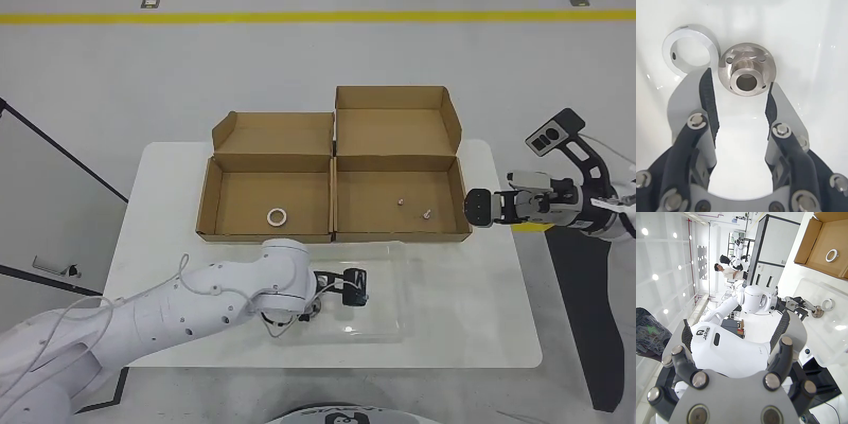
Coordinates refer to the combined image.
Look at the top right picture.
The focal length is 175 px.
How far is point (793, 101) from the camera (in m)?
0.19
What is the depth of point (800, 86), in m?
0.18
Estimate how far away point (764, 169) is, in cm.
27.8
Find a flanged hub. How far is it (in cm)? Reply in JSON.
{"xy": [749, 64], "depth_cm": 15.0}
